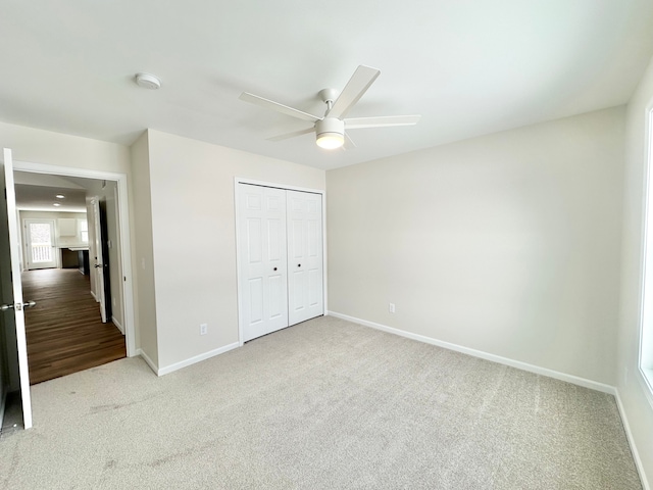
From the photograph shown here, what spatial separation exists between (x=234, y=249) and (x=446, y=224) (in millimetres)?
2534

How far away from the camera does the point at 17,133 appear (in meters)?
2.34

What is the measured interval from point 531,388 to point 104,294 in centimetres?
562

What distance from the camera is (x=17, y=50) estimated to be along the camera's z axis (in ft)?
4.62

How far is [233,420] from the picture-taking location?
6.51 ft

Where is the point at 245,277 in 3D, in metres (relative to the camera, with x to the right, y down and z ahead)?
(-1.03, 0.41, 3.37)

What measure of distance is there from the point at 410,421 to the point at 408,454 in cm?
31

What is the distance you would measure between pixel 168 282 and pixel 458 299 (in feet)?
10.3

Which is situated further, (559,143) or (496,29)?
(559,143)

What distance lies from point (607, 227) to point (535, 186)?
625mm

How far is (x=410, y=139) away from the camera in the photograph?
9.44ft

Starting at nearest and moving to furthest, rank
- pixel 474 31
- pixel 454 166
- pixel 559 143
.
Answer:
pixel 474 31, pixel 559 143, pixel 454 166

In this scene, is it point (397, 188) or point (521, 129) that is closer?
point (521, 129)

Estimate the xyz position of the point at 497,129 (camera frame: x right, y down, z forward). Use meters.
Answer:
(1.69, -1.14, 2.63)

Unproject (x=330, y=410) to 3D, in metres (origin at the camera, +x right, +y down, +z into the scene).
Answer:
(0.03, 1.30, 2.08)

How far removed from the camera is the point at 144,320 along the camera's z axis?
9.50 ft

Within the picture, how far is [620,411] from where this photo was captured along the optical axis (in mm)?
2000

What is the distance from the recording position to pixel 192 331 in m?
2.86

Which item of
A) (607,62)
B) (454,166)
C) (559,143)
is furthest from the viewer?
(454,166)

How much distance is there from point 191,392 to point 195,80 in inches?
97.1

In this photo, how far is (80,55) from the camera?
4.80 feet

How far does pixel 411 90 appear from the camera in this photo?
74.0 inches
